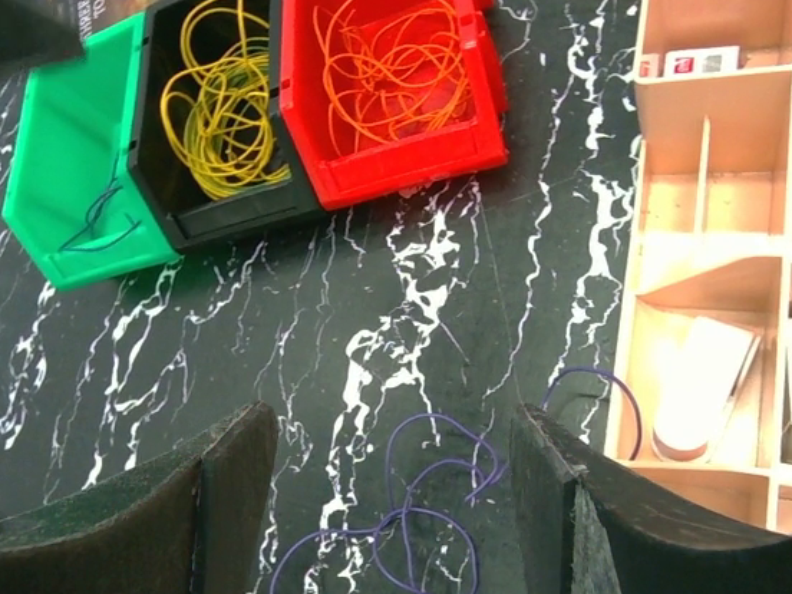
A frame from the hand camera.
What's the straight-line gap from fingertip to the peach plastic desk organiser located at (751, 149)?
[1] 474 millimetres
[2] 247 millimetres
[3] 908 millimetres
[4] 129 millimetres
[2]
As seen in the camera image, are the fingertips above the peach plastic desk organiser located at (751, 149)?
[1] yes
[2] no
[2]
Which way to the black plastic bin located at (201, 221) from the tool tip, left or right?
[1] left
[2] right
[1]
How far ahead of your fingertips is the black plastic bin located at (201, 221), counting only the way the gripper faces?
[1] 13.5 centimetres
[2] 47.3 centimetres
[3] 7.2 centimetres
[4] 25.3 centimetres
[4]
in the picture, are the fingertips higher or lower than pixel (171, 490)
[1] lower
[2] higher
[2]
